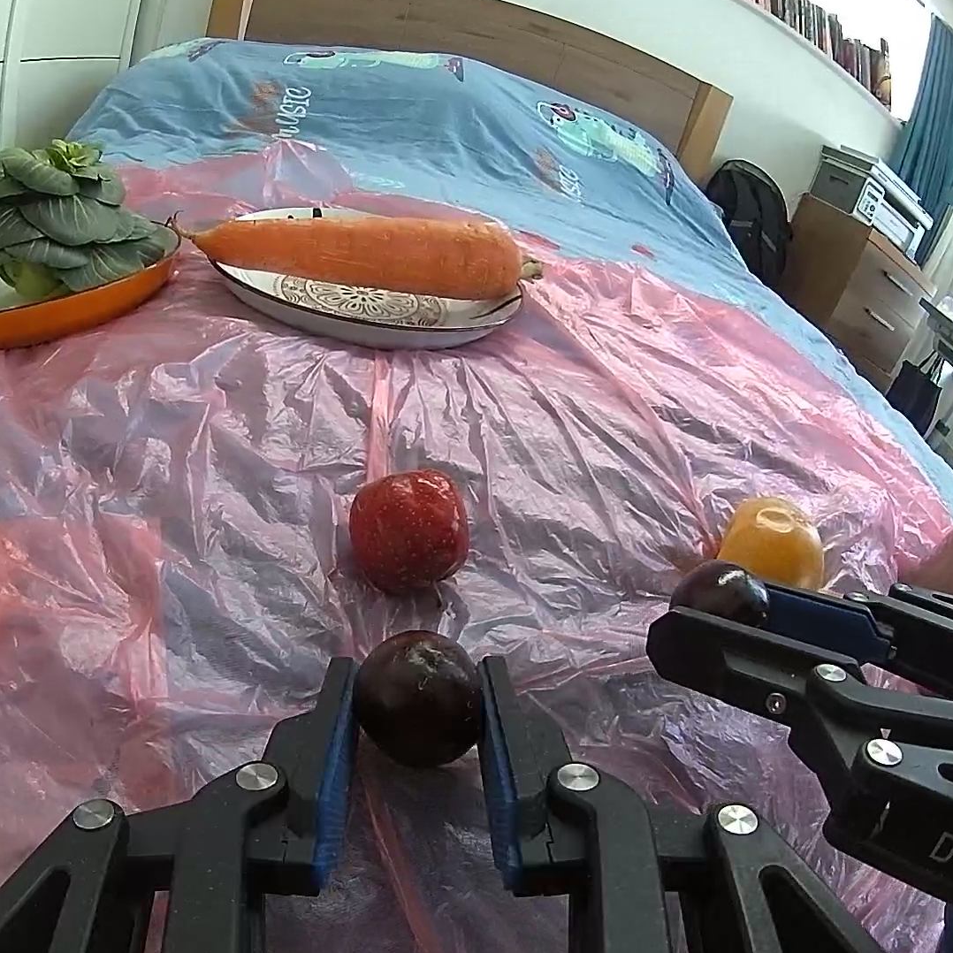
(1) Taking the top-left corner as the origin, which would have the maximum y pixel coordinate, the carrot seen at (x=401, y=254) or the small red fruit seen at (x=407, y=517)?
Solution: the small red fruit
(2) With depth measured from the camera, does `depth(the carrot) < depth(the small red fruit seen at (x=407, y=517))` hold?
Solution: no
